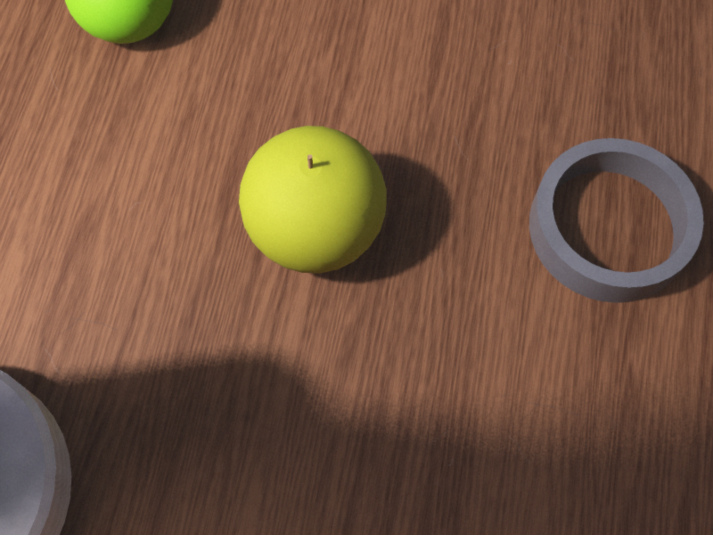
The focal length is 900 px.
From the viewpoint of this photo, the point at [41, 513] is 43cm away.
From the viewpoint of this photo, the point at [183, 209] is 53cm away.
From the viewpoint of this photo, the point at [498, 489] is 47cm away.
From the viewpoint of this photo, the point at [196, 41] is 58cm away.
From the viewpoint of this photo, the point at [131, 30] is 54cm away.
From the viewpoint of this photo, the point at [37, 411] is 45cm away.
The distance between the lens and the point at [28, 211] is 53cm.
